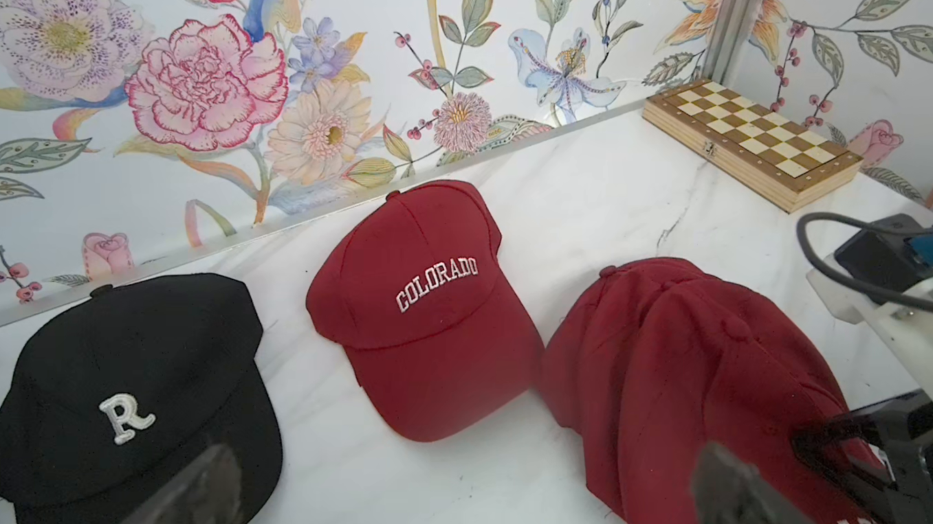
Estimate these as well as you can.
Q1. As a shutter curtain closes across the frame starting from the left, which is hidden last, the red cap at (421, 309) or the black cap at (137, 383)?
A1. the red cap

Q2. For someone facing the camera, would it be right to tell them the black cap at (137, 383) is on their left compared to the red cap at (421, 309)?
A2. no

